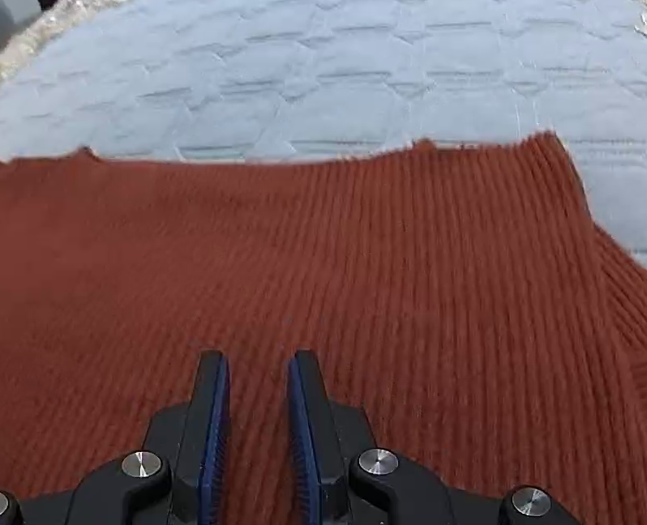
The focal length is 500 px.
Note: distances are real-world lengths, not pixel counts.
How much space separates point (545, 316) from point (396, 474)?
7.8 cm

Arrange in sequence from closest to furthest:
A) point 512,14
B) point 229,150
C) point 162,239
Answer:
point 162,239 < point 229,150 < point 512,14

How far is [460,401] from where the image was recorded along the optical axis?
12.3 centimetres

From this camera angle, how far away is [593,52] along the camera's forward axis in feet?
0.779

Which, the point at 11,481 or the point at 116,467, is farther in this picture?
the point at 11,481

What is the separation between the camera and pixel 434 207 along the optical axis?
0.566 feet

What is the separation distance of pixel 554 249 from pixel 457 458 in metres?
0.073

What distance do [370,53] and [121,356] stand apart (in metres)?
0.219

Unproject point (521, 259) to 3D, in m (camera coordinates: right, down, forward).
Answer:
(0.063, 0.000, 0.149)

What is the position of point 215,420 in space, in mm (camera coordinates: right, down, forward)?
(-21, 31, 94)

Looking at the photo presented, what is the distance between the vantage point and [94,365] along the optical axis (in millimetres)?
151

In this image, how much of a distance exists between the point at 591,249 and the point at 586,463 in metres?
0.069

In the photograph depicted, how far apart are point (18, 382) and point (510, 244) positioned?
174mm

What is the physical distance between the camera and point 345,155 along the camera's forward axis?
22.0cm

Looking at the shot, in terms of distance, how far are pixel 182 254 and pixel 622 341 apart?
0.503 feet

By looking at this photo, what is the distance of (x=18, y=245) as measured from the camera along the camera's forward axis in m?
0.205

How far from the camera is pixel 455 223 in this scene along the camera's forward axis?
0.165 metres

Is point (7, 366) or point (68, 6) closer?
point (7, 366)

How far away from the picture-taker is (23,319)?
0.559 feet

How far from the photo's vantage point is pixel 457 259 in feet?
0.509

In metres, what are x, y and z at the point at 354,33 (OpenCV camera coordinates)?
(0.023, -0.145, 0.296)

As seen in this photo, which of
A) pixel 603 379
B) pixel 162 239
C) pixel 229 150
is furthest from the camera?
pixel 229 150

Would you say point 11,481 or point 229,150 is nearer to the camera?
point 11,481
